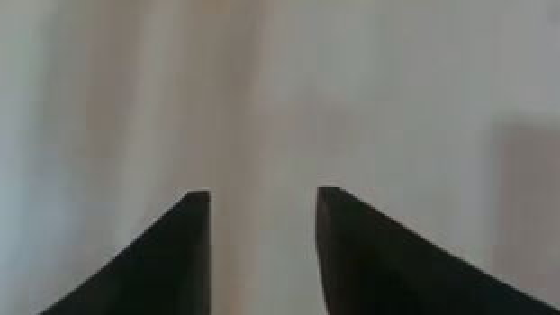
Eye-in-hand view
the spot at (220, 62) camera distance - 214 millimetres
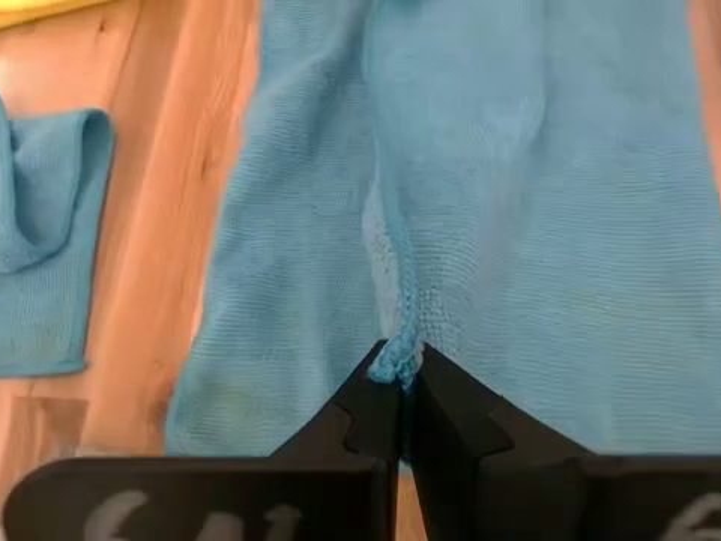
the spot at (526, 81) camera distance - 221 millimetres
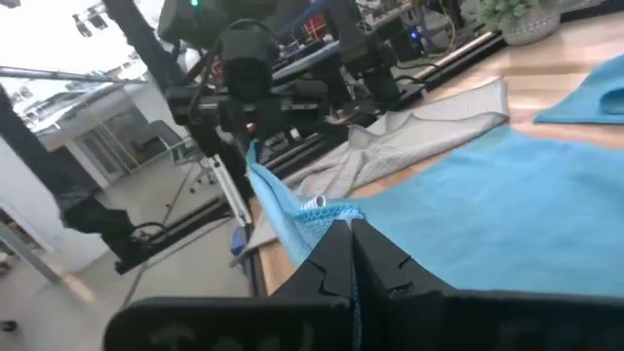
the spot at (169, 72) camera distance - 540 millimetres
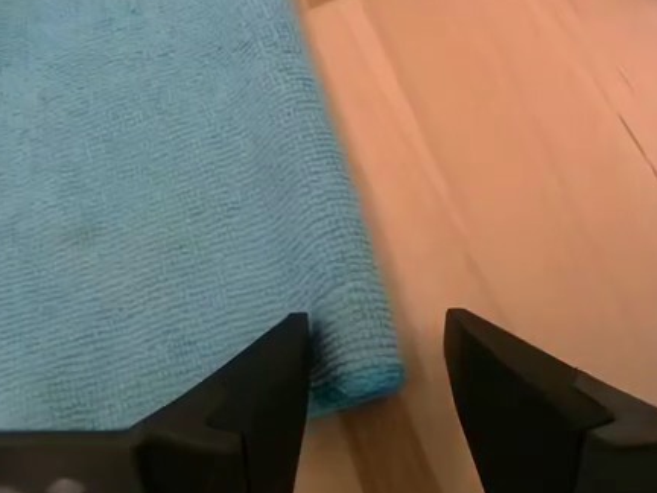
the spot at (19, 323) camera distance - 125 millimetres
